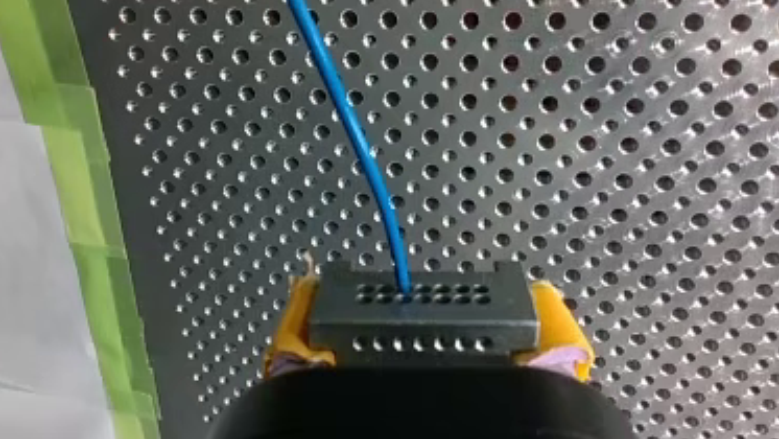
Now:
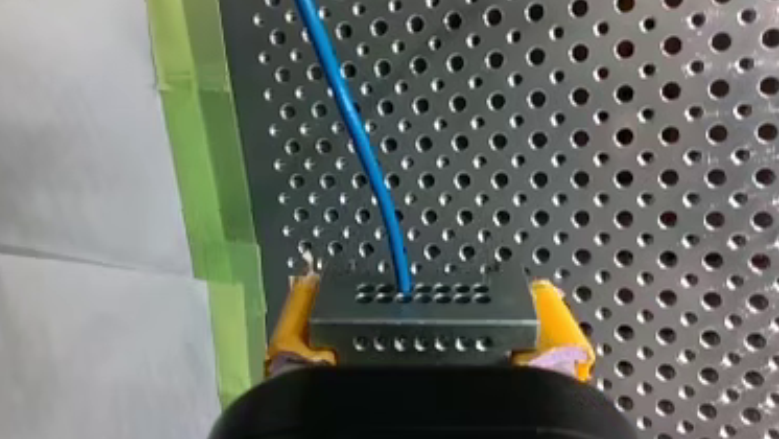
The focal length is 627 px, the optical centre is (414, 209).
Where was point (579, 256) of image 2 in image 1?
[428, 100]
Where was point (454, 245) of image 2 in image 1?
[304, 89]
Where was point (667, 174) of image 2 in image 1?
[512, 17]
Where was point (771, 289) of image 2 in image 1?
[599, 132]
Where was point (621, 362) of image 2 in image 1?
[465, 202]
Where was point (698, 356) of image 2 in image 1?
[533, 195]
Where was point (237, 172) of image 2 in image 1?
[57, 3]
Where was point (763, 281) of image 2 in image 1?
[592, 124]
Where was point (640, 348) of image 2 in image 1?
[482, 188]
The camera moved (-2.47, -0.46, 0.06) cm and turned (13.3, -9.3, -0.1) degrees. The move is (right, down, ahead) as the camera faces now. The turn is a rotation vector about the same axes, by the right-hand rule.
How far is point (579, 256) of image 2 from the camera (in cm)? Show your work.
Same point in image 1: (428, 100)
Lens distortion: small
With the camera's turn undone = (428, 100) rotated by (-13.3, 9.3, 0.1) degrees = (531, 247)
Shift in x = 531 − 579 = -48 px
Pixels from centre = 531 − 414 = 117 px
Depth = (focal length × move right − pixels from centre × move ahead) / shift = (627 × (-2.47) − 117 × 0.06) / (-48) = (-1548.69 − 7.02) / (-48) = -1555.71 / (-48) = 32.4 cm
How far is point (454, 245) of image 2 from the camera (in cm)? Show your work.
Same point in image 1: (304, 89)
Lens distortion: small
With the camera's turn undone = (304, 89) rotated by (-13.3, 9.3, 0.1) degrees = (408, 237)
Shift in x = 408 − 454 = -46 px
Pixels from centre = 408 − 414 = -6 px
Depth = (focal length × move right − pixels from centre × move ahead) / shift = (627 × (-2.47) − (-6) × 0.06) / (-46) = (-1548.69 − (-0.36)) / (-46) = -1548.33 / (-46) = 33.7 cm
